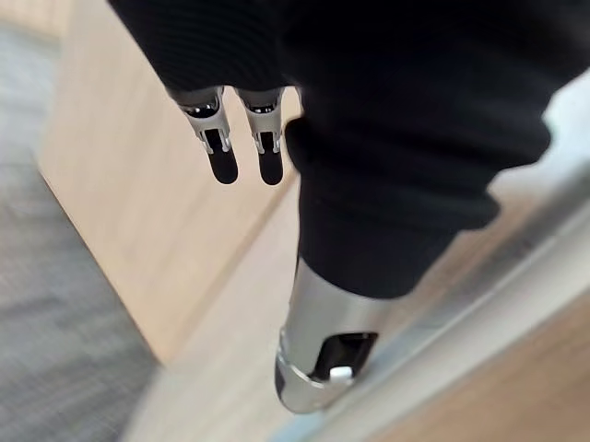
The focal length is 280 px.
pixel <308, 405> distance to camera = 18 cm
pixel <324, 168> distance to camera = 7 cm
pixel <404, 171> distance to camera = 6 cm
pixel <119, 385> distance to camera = 62 cm
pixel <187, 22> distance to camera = 5 cm
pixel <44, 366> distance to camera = 58 cm
